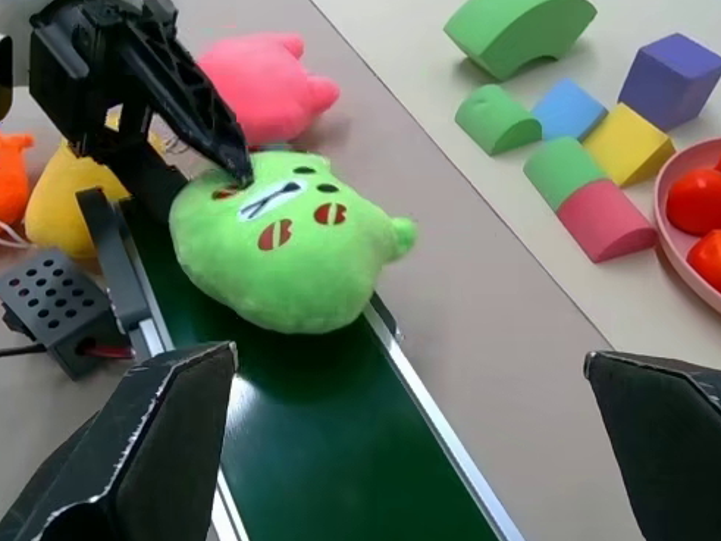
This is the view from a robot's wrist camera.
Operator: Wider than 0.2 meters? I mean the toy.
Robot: no
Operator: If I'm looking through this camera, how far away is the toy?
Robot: about 0.23 meters
